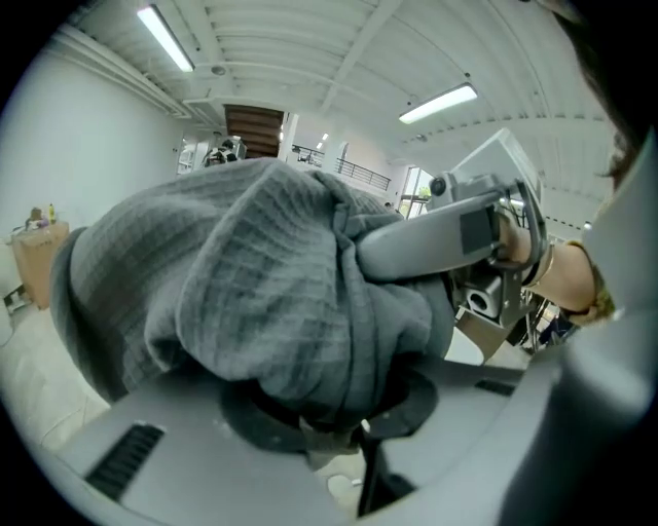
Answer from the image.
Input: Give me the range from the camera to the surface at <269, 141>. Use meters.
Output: 2.93 metres
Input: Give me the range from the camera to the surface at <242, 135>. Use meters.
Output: 2.65 metres
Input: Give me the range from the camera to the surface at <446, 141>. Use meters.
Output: 1.75 metres
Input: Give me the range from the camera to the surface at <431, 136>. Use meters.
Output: 1.97 metres
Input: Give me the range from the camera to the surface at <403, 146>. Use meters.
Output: 2.69 metres
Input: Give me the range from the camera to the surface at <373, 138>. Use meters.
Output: 2.62 metres
